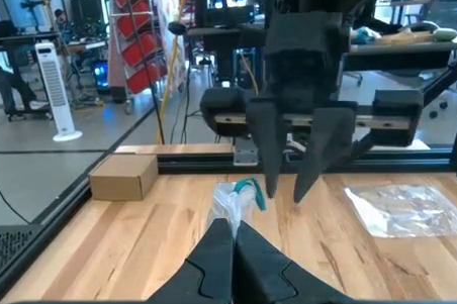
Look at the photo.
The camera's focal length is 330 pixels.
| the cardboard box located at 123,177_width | 12.9 centimetres. |
